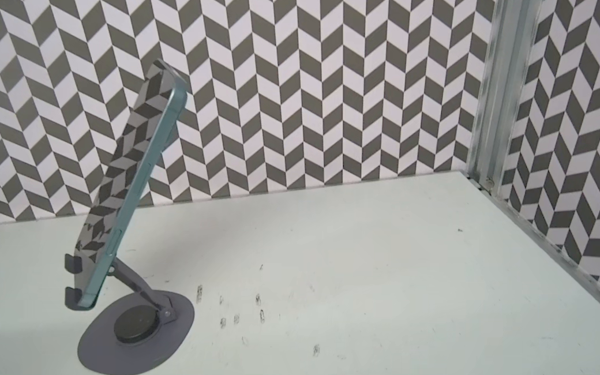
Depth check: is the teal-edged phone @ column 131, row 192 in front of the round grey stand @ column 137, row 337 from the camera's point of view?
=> Yes
